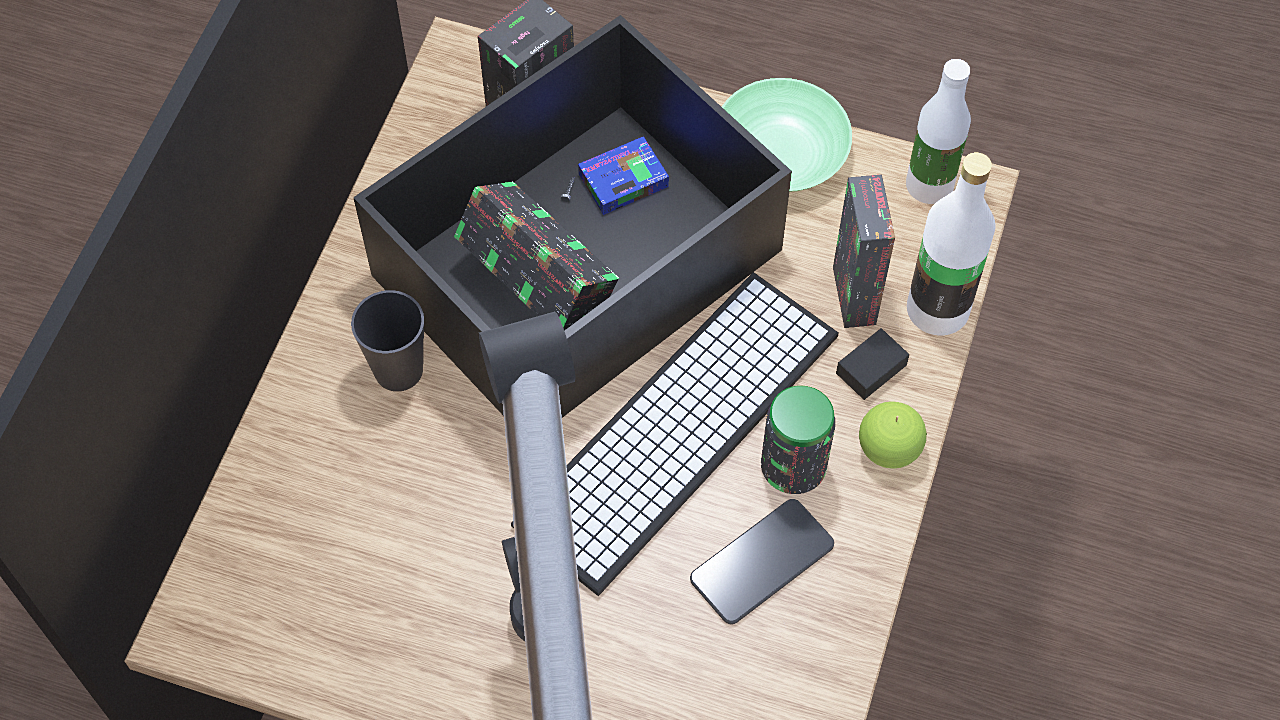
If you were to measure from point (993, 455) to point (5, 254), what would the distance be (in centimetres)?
168.0

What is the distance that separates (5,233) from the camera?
324.6 centimetres

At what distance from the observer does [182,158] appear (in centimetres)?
199.9

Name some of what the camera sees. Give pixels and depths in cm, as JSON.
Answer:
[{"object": "box", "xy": [623, 175], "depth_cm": 234.8}, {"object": "bowl", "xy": [795, 126], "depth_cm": 241.1}]

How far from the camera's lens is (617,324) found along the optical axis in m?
2.139

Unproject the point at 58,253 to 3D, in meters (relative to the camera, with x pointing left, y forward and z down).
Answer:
(0.984, 3.226, -0.180)

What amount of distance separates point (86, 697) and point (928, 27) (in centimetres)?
185.1

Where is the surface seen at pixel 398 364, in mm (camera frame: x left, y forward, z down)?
(274, 2160, 5)

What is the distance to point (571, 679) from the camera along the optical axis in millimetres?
1389

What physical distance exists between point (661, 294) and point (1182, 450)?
1.240 meters

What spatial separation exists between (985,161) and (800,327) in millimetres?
339

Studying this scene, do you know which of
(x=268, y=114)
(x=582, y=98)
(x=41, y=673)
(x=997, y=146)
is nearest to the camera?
(x=268, y=114)

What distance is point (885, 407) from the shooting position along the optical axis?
215.0cm

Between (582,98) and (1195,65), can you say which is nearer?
(582,98)

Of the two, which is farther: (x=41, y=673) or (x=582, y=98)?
(x=41, y=673)

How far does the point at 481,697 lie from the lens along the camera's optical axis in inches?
80.81

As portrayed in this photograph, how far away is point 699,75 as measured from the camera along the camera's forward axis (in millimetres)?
3409

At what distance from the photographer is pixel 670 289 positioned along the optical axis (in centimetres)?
217.4
